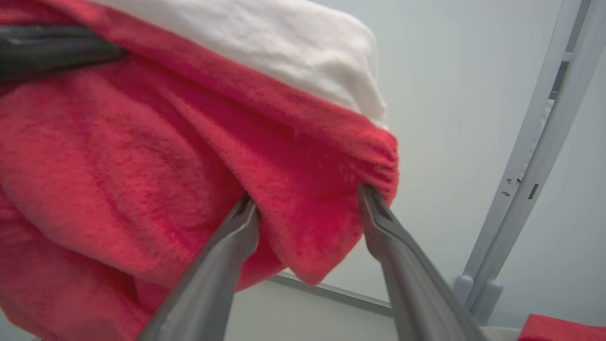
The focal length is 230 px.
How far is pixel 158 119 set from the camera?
95 mm

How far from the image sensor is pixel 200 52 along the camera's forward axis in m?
0.08

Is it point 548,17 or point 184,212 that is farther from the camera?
point 548,17

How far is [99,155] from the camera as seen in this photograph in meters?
0.09

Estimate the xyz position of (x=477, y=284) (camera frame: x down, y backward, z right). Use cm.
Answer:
(29.0, -56.9, 44.3)

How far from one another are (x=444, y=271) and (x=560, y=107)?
1.433ft

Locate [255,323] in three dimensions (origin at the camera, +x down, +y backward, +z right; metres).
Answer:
(0.442, -0.657, -0.134)

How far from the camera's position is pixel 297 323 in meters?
0.67

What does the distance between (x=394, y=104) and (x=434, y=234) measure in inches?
13.14

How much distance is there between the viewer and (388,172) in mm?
101

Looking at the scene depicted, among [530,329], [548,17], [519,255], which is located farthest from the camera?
[519,255]

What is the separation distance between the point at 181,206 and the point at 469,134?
565mm

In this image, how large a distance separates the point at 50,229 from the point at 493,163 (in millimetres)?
648

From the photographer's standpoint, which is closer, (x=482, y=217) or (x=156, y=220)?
(x=156, y=220)

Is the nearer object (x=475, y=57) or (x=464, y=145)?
(x=475, y=57)

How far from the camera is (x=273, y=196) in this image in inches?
4.03

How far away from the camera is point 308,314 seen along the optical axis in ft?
2.29

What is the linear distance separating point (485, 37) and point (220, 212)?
1.853 ft

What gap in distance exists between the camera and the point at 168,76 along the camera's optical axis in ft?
0.30

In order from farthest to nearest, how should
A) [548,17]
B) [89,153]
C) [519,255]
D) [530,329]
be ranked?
[519,255]
[548,17]
[530,329]
[89,153]

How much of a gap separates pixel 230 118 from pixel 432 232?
24.19 inches

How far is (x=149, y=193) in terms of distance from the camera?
0.10 m

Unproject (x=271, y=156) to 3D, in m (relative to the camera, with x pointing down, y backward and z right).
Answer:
(-0.006, -0.104, -0.014)
